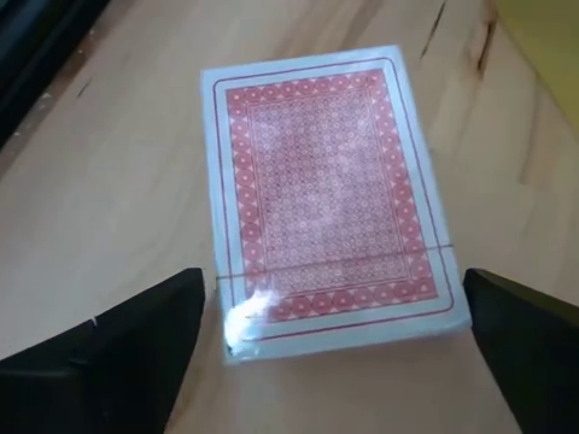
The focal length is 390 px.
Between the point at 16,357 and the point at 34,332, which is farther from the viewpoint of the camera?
the point at 34,332

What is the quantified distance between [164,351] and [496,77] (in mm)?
146

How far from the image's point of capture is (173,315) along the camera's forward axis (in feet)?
0.283

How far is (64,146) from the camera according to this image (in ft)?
0.469

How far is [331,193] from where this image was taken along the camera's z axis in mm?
114

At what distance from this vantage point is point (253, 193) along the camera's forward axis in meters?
0.114

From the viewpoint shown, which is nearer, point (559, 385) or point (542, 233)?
point (559, 385)

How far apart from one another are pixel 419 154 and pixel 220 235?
0.207 feet

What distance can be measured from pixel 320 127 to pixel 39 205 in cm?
10.0

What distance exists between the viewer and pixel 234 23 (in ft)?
0.515

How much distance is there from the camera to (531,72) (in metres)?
0.144

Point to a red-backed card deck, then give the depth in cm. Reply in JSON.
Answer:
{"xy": [329, 198], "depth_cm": 11.3}

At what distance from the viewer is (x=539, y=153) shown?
0.441 ft

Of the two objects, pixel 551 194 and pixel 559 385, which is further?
pixel 551 194

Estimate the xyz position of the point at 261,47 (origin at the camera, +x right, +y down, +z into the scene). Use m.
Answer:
(-0.011, -0.066, 0.153)

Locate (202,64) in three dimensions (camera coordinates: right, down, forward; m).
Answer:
(-0.033, -0.059, 0.152)

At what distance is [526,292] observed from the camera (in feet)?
0.281

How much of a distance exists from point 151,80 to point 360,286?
0.362ft
